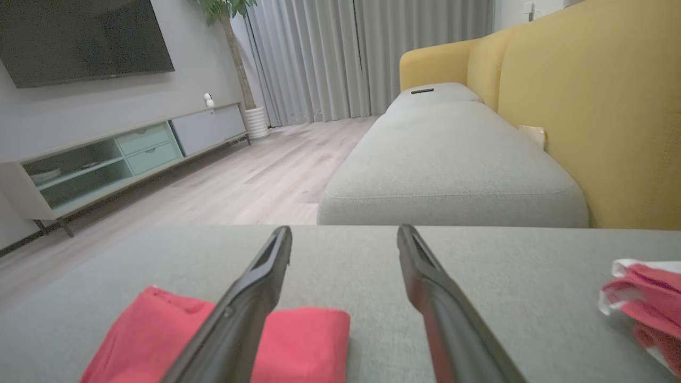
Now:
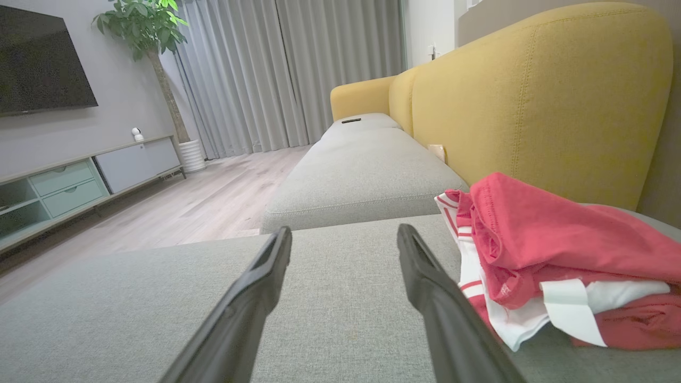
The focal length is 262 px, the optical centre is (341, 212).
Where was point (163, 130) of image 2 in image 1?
[232, 96]
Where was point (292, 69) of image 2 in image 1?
[361, 32]
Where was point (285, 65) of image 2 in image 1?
[354, 28]
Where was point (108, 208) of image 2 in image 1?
[182, 169]
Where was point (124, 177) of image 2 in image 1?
[196, 141]
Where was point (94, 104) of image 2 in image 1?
[172, 69]
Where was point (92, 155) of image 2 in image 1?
[169, 119]
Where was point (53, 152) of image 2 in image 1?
[136, 114]
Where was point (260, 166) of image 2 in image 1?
[320, 136]
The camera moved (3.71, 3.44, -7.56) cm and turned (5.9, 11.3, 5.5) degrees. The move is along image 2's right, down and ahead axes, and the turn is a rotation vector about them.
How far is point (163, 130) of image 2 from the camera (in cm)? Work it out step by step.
Match in image 1: (232, 96)
Lens distortion: small
With the camera's turn undone = (232, 96) rotated by (-5.9, -11.3, -5.5) degrees = (160, 130)
Parallax in x = 160 - 163 = -3 px, too small to triangulate
Depth ≈ 314.8 cm
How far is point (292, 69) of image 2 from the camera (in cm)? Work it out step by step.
Match in image 1: (361, 32)
Lens distortion: small
With the camera's turn undone = (361, 32) rotated by (-5.9, -11.3, -5.5) degrees = (294, 69)
Parallax in x = 294 - 292 = 2 px, too small to triangulate
Depth ≈ 346.5 cm
